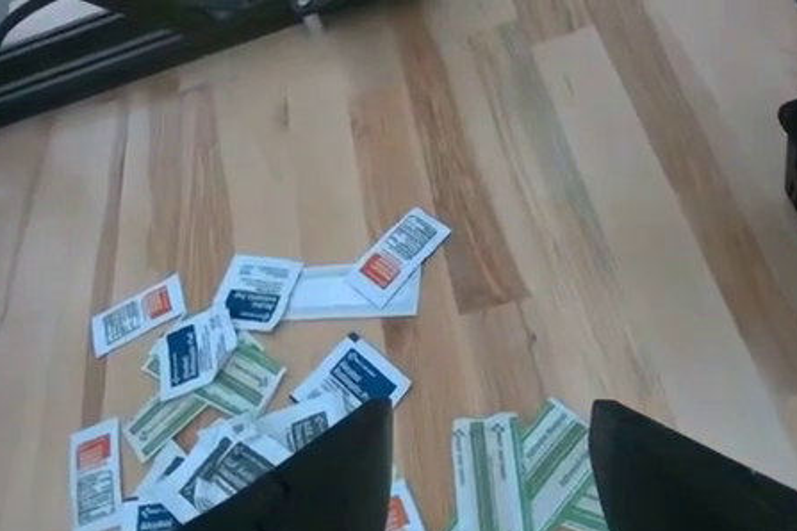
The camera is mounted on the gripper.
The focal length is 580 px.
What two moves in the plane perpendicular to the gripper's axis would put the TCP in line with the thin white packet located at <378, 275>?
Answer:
Left: 4.5 cm; down: 3.7 cm.
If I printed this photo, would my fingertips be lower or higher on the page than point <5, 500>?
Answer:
Higher.
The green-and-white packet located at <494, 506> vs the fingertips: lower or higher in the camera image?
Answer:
Lower.
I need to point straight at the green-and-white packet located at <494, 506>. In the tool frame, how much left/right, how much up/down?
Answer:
Right: 1.6 cm; down: 12.0 cm.
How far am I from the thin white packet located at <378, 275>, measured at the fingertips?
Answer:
Roughly 23.7 cm.
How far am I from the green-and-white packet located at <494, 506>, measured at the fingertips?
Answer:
Roughly 17.6 cm.
